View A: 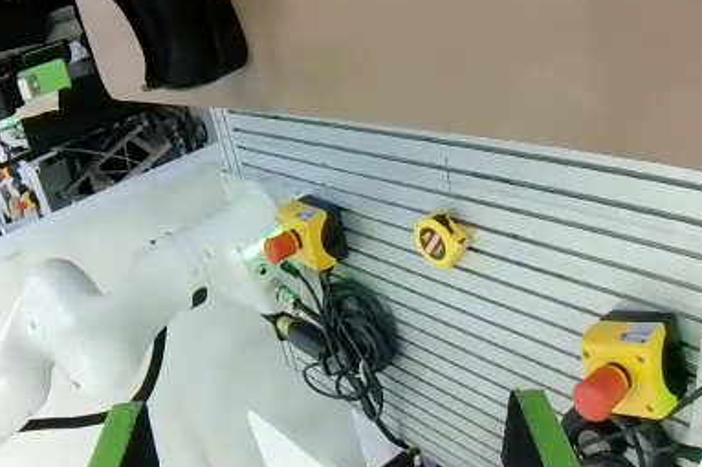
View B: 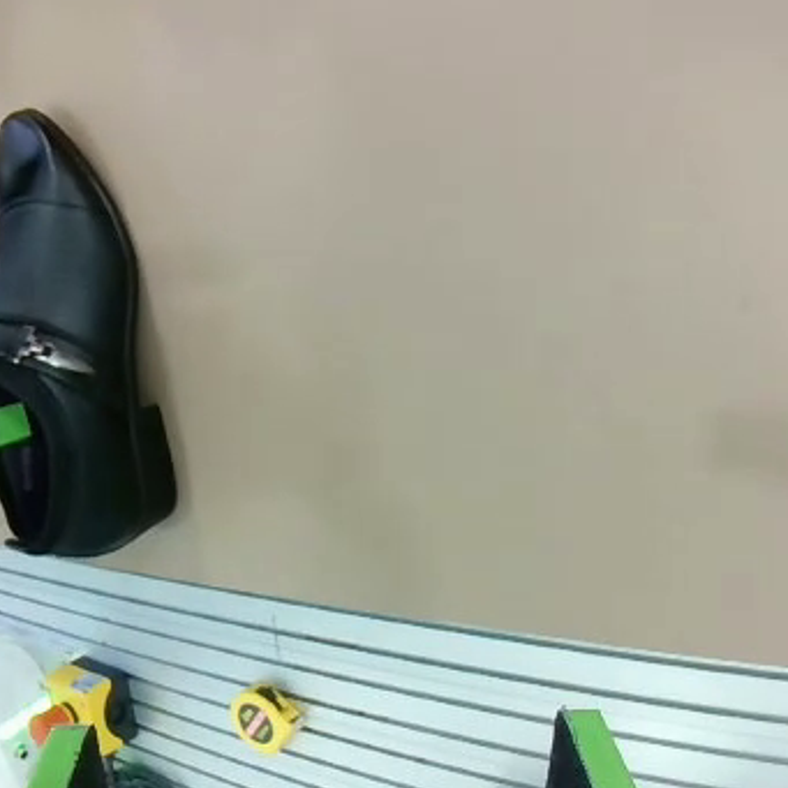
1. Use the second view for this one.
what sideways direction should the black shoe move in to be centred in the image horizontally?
right
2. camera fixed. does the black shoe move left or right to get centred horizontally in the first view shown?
right
